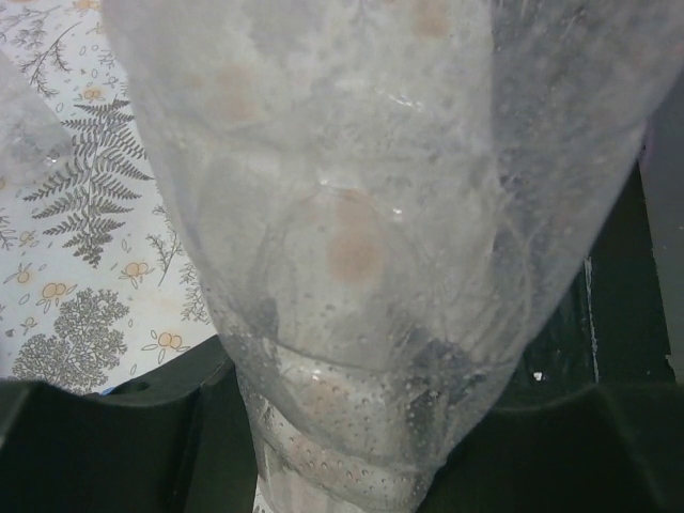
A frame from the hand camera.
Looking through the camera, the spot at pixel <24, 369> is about 28.2 centimeters away.
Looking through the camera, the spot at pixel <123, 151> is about 34.7 centimeters away.
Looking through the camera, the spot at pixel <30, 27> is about 39.6 centimeters away.
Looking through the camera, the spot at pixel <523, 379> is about 29.0 centimeters away.
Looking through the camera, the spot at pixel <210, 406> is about 7.6 centimeters away.
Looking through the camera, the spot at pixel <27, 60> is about 38.1 centimeters away.
